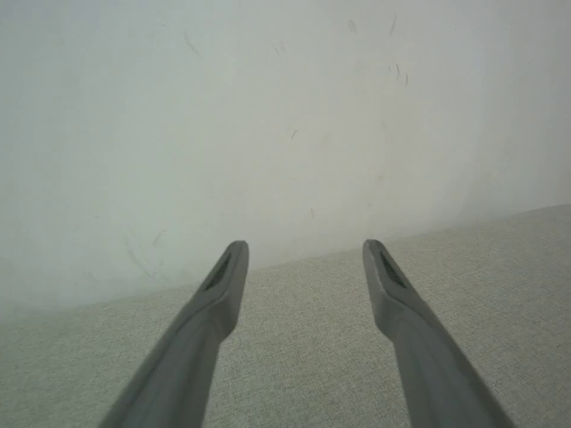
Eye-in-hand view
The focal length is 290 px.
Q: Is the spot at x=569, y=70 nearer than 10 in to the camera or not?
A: No
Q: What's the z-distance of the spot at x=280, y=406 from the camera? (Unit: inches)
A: Roughly 7.1 in.
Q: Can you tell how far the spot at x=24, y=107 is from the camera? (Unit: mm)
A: It's about 311 mm away.
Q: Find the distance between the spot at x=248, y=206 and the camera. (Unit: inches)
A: 17.0 in from the camera.
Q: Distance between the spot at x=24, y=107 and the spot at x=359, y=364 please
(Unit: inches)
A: It's about 15.7 in.
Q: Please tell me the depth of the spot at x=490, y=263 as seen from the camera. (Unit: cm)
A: Around 28.1 cm.
